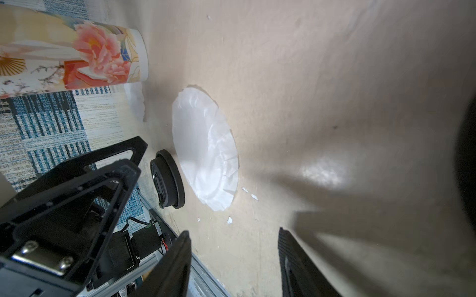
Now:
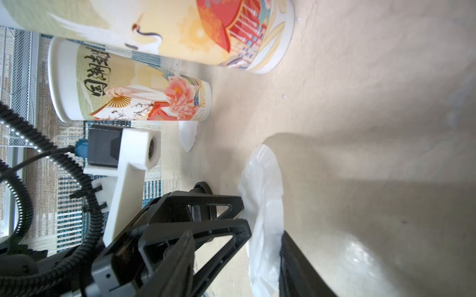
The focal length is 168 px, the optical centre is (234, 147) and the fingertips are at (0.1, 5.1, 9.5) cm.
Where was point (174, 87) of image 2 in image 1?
[87, 39]
